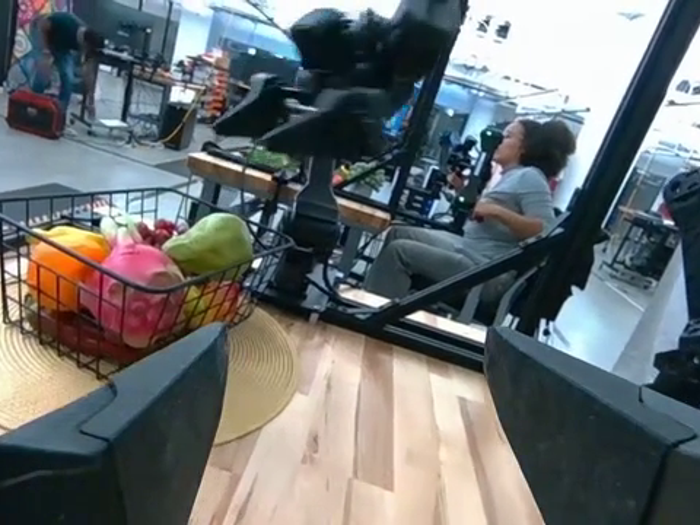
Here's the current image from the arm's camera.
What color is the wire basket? The wire basket is black.
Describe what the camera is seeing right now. A wire basket of fruit sits on a round woven mat on a wooden table, with robot equipment and people in a workshop behind it.
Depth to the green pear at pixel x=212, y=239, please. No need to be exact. 0.49 m.
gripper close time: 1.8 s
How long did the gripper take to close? 1.8 s
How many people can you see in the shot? There are two people in view.
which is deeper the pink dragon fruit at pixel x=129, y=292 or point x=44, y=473 The pink dragon fruit at pixel x=129, y=292.
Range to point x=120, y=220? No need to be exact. 0.48 m.
